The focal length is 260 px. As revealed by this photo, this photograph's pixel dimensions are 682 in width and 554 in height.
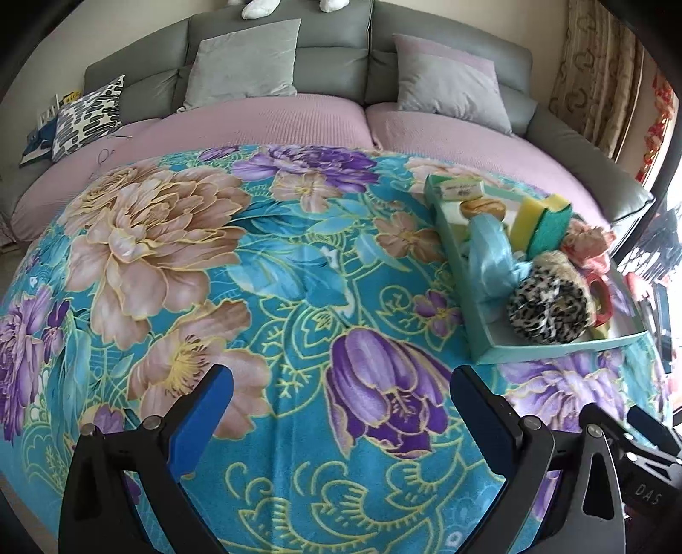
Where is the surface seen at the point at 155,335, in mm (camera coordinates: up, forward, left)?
(-34, 169, 147)

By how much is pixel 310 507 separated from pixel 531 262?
26.0 cm

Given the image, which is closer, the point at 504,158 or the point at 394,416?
the point at 394,416

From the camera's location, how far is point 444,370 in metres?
0.17

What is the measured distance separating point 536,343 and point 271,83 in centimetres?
90.5

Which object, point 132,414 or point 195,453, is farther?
point 132,414

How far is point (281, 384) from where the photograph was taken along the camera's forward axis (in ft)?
0.52

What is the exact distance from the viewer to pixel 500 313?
18.7 cm

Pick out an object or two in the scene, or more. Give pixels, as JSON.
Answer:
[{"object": "grey sofa", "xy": [332, 55]}]

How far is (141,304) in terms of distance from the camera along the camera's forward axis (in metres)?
0.18

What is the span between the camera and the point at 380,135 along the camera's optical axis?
521mm

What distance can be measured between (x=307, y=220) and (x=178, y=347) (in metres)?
0.17

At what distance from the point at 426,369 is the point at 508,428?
11.3 cm

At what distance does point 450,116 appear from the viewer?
0.62 meters

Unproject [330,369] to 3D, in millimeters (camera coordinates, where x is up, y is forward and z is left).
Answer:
(-51, 170, 7)

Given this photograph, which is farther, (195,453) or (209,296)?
(209,296)

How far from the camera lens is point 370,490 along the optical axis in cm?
12.1

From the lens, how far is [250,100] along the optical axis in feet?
1.90
